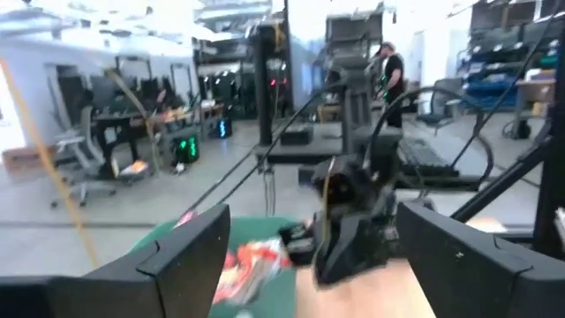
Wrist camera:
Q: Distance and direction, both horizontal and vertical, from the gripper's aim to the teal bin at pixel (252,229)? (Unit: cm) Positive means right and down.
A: (-7.3, +24.8)
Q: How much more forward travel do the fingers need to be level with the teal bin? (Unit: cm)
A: 36.7
